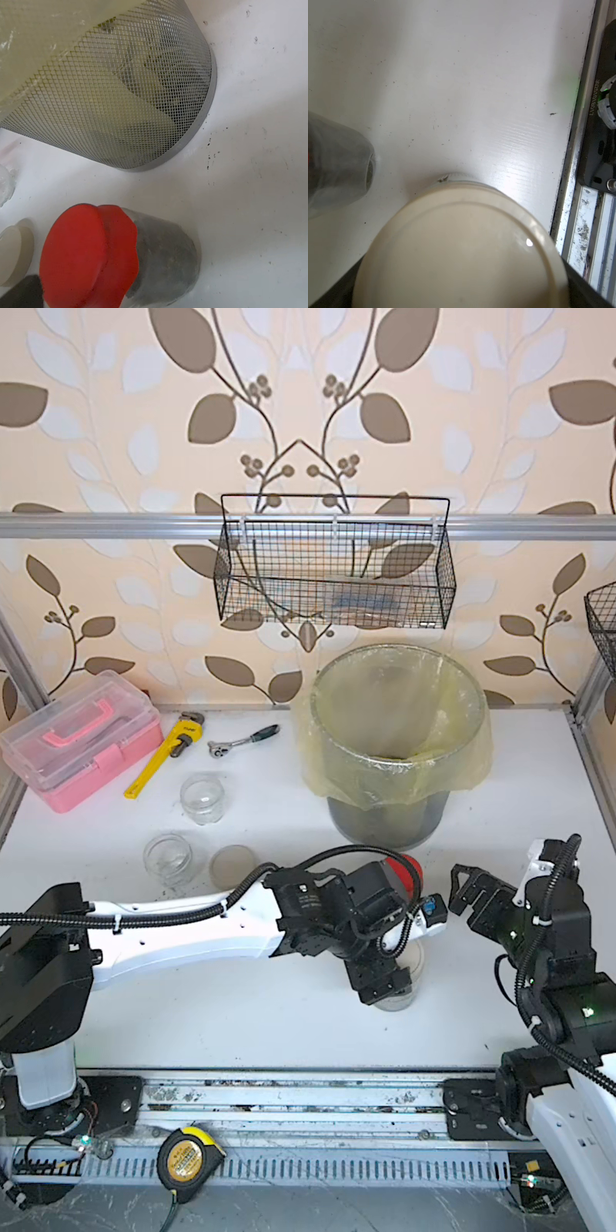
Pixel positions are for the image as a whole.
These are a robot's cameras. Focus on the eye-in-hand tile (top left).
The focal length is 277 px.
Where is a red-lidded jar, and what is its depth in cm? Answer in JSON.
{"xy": [117, 260], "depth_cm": 18.1}
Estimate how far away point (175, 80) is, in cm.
28.3
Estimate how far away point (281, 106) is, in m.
0.28
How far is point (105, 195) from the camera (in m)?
0.37
